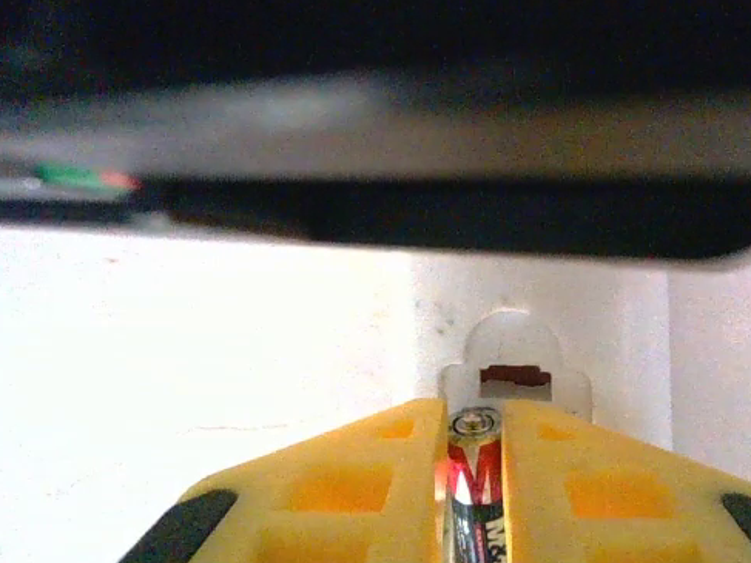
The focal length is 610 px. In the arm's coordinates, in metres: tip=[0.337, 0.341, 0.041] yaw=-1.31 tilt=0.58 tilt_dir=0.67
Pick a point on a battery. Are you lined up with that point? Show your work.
Battery: pixel (477, 519)
Where the gripper would land: (477, 426)
Error right in the image ~ -0.001 m
Error up in the image ~ -0.014 m
Image right, in the arm's axes = (cos(yaw), sin(yaw)) = (cos(-1.31), sin(-1.31)) = (0.258, -0.966)
Image up, in the arm's axes = (-sin(yaw), cos(yaw)) = (0.966, 0.258)
Move = error right * image right + error up * image up = -0.001 * (0.258, -0.966) + (-0.014) * (0.966, 0.258) = (-0.014, -0.003) m
Goal = tip + move = (0.337, 0.341) + (-0.014, -0.003) = (0.323, 0.338) m
Length of the move = sqrt((-0.014)**2 + (-0.003)**2) = 0.014 m
Lined up (within 0.02 m)? 0.014 < 0.02, so yes
